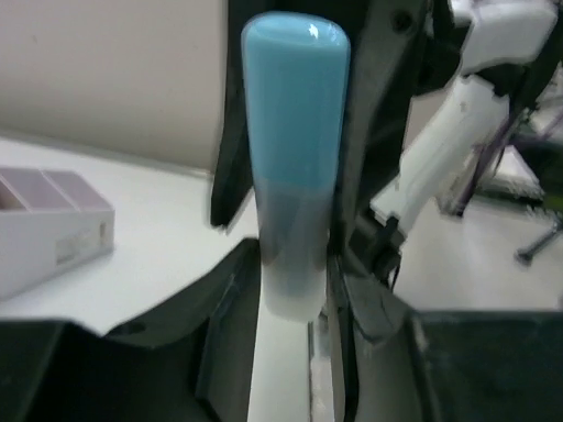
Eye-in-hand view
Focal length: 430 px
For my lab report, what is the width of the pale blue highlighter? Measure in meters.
0.023 m

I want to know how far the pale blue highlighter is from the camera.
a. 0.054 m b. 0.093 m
b.

